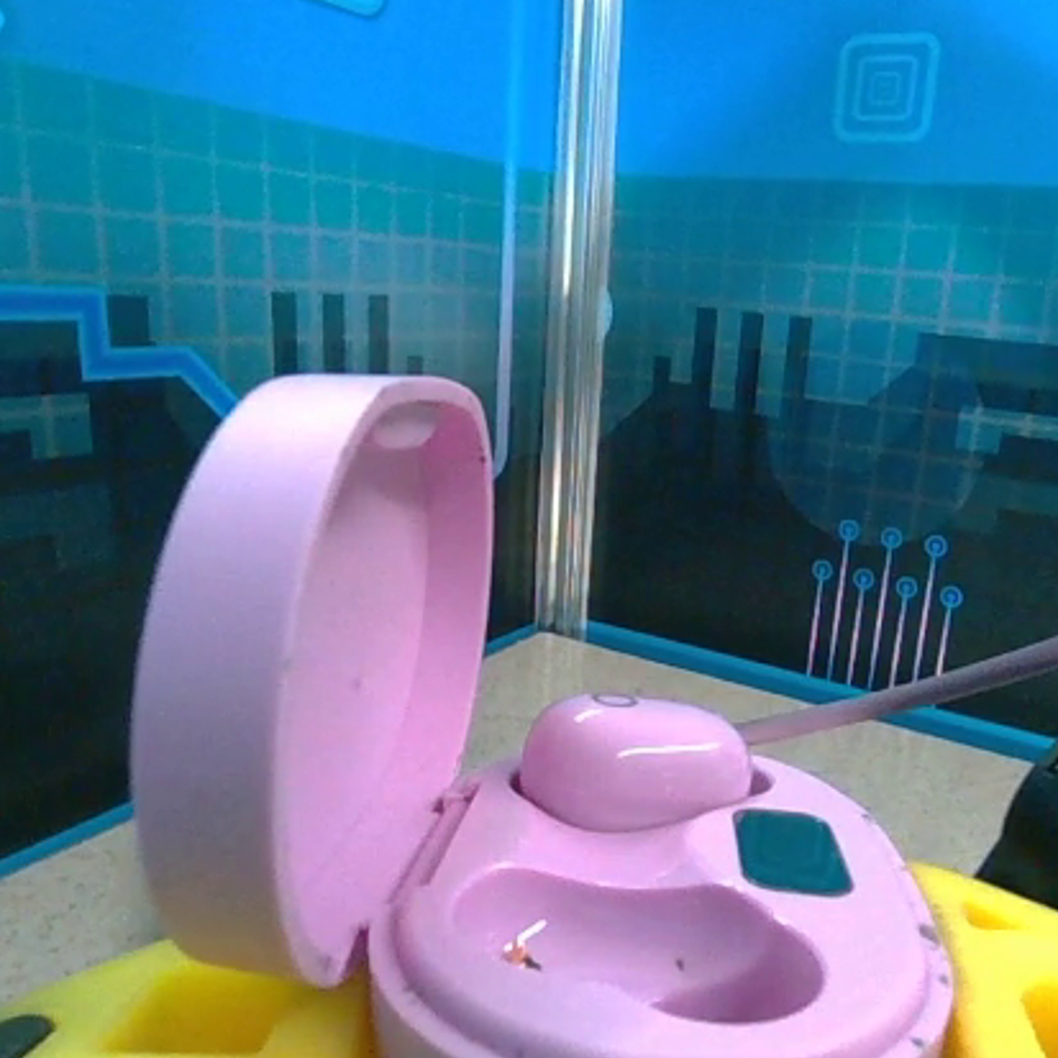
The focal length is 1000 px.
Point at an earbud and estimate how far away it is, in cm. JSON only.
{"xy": [608, 764], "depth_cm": 8.1}
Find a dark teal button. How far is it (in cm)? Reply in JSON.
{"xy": [785, 849], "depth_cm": 7.7}
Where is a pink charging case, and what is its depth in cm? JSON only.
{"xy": [705, 995], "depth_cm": 6.6}
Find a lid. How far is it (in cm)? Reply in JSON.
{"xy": [244, 805], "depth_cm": 4.9}
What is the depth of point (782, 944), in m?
0.07
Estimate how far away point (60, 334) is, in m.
0.53
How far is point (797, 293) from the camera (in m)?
0.82
